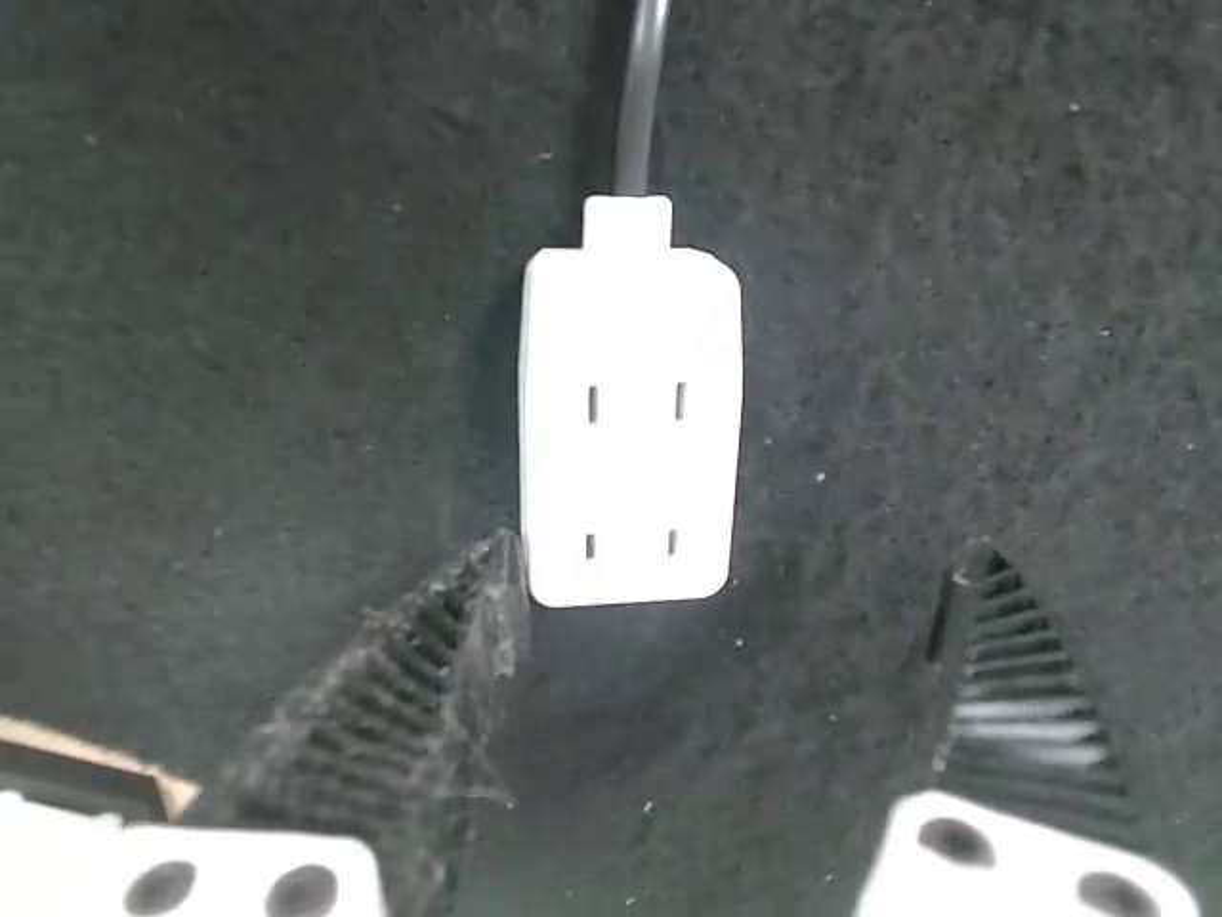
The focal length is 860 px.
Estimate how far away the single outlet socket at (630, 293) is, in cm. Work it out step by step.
True span ≈ 7.8 cm
Edges: (630, 50), (630, 602)
Apparent span = 602 − 50 = 552 px
Depth = focal length × true span / apparent span = 860 × 7.8 / 552 = 12.2 cm
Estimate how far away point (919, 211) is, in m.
0.132
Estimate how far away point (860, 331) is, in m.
0.136
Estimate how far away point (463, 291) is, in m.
0.123
